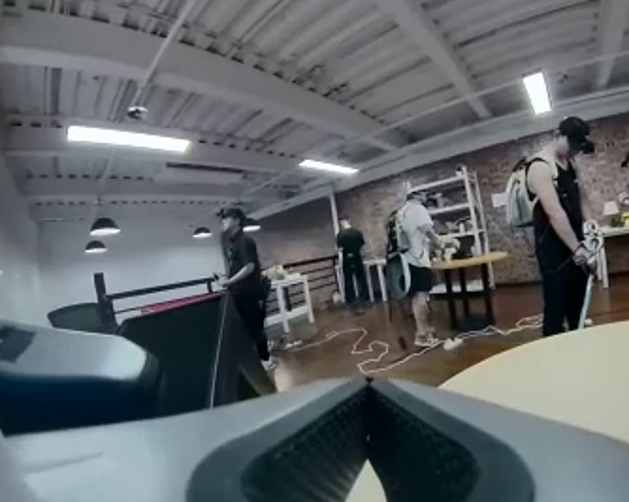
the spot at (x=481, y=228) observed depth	155.3 inches
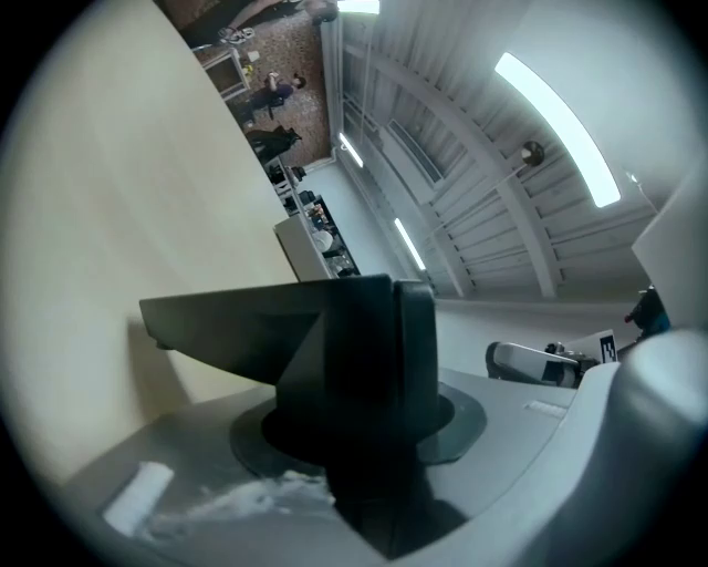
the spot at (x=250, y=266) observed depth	7.1 inches
